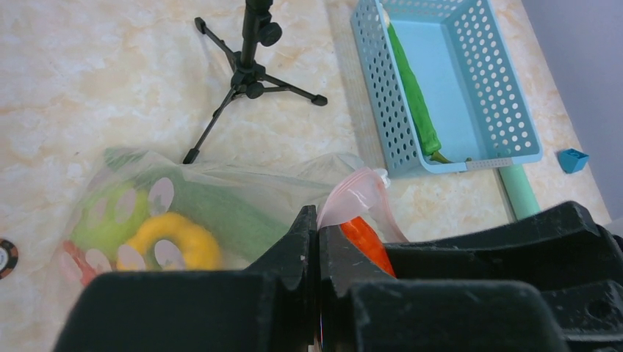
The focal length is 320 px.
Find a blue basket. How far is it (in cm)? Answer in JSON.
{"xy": [447, 28], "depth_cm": 55.4}
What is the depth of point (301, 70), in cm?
44.8
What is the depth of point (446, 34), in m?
0.553
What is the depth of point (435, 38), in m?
0.546
